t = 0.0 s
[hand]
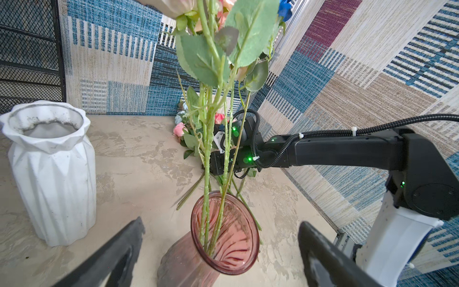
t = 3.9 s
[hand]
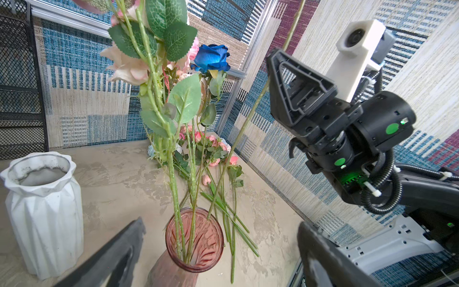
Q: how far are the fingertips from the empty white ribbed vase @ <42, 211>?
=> The empty white ribbed vase @ <42, 211> is 28.5 cm away.
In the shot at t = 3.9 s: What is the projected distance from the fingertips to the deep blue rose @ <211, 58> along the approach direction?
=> 22.7 cm ahead.
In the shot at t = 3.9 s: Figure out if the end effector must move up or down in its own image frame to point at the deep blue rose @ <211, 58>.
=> Up.
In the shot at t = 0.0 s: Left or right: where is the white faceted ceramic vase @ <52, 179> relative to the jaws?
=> Left, judging by the image.
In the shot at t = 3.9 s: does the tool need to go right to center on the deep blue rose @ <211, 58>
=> No.
